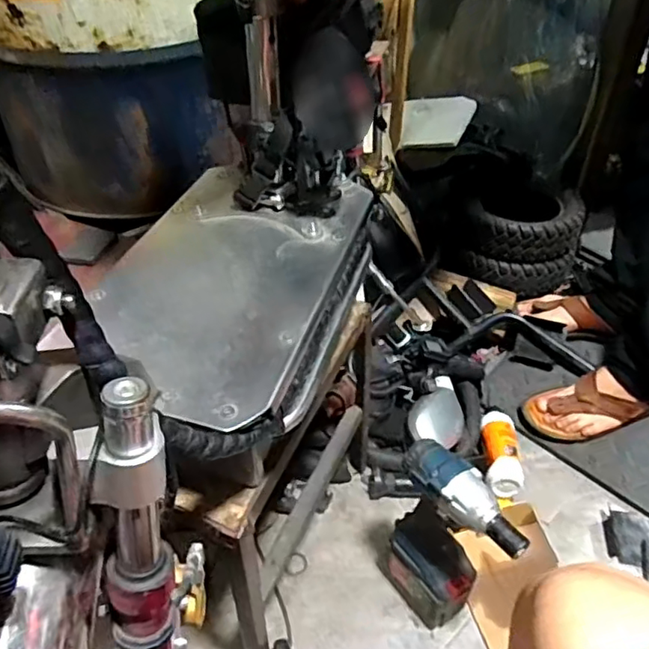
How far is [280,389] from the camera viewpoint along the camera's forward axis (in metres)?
0.505

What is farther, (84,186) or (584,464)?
(84,186)

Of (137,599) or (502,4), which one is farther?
(502,4)

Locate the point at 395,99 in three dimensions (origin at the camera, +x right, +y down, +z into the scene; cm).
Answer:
(16.7, -52.9, 137.2)

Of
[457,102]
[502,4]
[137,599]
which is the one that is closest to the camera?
[137,599]

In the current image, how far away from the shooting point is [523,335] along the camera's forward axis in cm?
116.0

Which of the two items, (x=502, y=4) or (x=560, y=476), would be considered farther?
(x=502, y=4)

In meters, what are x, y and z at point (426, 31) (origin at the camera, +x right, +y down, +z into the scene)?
(0.290, -0.835, 1.666)

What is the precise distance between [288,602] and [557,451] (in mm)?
541

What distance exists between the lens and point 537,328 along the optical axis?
3.773ft

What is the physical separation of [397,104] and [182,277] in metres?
0.938

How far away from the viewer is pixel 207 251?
2.132 ft

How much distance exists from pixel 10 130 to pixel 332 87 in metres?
0.835

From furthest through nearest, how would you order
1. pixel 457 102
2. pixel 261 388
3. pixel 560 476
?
pixel 457 102 → pixel 560 476 → pixel 261 388

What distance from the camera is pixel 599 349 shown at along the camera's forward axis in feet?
3.651

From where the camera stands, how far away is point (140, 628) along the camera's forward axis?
388 mm

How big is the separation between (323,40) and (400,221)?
556 millimetres

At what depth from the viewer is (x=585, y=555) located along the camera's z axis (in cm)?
92.1

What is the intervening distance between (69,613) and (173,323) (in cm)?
27.4

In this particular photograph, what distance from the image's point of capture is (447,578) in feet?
2.571

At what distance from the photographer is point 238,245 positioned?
2.141 feet

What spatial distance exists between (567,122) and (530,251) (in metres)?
0.483

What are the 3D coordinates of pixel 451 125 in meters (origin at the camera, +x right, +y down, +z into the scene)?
(0.287, -0.450, 1.324)
